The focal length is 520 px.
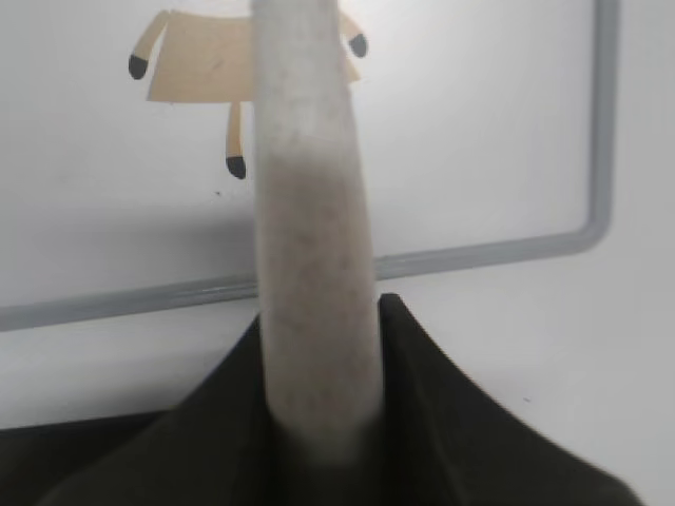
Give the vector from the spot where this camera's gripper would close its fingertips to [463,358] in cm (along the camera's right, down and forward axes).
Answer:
(4.5, 1.9, 6.2)

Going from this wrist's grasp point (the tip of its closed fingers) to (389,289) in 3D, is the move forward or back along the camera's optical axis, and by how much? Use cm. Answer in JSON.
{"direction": "forward", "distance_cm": 5.5}

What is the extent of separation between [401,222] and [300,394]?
0.302 feet

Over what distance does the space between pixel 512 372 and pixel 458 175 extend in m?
0.076

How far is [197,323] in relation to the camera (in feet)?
0.570

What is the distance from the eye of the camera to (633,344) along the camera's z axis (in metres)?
0.185

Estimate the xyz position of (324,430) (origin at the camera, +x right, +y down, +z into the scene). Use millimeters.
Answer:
(-2, 30, 80)

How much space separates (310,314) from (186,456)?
0.085 feet

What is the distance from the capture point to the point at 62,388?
0.176 metres

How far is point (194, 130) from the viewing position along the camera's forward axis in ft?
0.501

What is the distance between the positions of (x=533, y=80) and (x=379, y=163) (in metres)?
0.051

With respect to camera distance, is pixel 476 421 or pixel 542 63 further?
pixel 542 63

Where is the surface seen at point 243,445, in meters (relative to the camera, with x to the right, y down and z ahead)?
(-0.012, 0.027, 0.066)

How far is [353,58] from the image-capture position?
150 millimetres

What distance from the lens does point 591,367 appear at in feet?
0.611

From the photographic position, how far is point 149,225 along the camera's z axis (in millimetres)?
159

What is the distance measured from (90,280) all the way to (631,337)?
18.3cm

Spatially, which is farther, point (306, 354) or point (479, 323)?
point (479, 323)

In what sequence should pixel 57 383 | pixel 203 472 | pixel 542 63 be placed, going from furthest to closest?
pixel 57 383, pixel 542 63, pixel 203 472

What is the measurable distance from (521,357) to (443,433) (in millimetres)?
127

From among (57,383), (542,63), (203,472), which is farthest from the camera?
(57,383)

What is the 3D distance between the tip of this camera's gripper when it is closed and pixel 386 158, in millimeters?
63

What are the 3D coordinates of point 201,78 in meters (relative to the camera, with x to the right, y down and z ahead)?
(-0.039, -0.045, 0.149)

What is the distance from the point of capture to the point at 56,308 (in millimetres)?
164

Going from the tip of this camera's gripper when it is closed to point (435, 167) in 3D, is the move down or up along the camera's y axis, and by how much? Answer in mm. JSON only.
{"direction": "up", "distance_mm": 46}

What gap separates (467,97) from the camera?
15.5 centimetres

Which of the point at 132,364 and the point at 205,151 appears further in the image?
the point at 132,364
